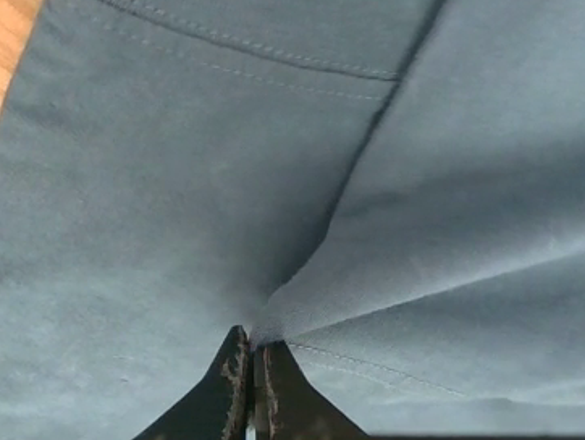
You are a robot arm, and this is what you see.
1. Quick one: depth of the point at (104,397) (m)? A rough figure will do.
approx. 0.18m
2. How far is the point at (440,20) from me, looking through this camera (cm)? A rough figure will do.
approx. 14cm
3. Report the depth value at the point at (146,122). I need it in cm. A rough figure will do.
approx. 14cm
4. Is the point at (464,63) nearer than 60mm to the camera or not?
no
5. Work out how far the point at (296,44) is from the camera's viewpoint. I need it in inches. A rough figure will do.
approx. 5in
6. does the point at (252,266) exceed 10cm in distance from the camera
yes
